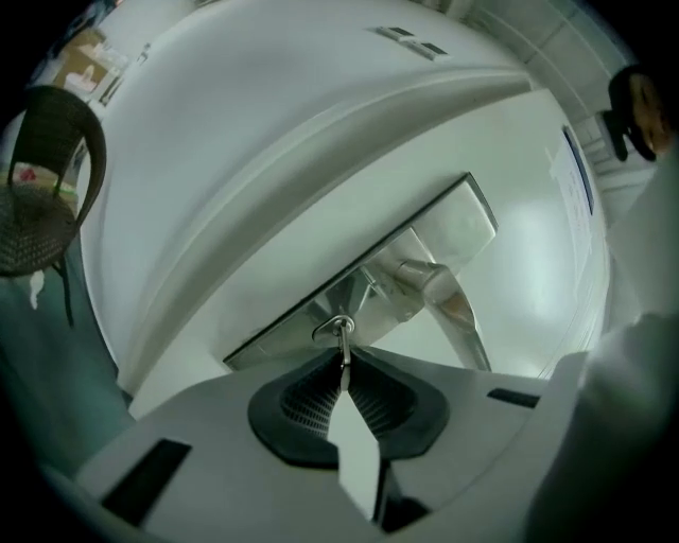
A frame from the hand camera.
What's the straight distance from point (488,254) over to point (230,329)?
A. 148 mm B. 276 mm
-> B. 276 mm
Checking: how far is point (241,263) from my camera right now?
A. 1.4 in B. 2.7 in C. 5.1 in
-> C. 5.1 in
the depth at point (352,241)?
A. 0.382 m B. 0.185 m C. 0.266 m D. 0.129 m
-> D. 0.129 m
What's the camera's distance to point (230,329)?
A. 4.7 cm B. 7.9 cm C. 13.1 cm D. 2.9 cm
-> C. 13.1 cm
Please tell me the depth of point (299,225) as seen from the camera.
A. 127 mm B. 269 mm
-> A. 127 mm
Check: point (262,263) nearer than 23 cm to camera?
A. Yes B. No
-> A. Yes
